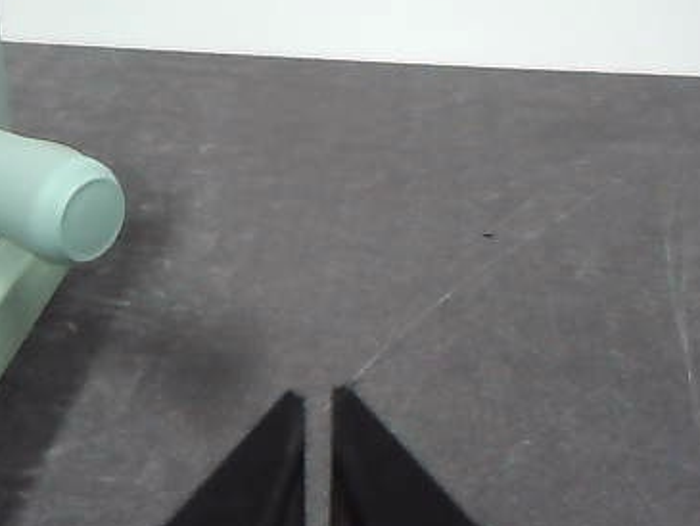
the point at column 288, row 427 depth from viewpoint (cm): 10.9
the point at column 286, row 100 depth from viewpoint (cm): 62.3
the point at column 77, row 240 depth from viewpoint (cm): 23.7
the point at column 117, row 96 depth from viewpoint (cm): 61.6
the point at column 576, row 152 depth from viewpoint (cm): 56.4
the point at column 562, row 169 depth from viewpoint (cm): 53.9
